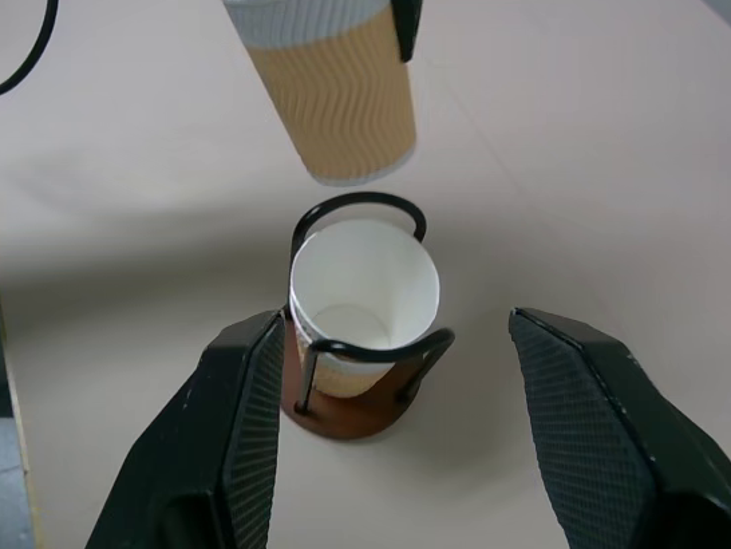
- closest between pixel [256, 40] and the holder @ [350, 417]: Pixel [256, 40].
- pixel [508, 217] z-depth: 0.415 m.
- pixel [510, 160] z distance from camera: 0.442 m.
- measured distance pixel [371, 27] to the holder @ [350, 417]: 0.214 m.
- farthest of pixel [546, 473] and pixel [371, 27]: Pixel [371, 27].
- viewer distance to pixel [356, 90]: 0.202 m.
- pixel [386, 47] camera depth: 0.202 m.
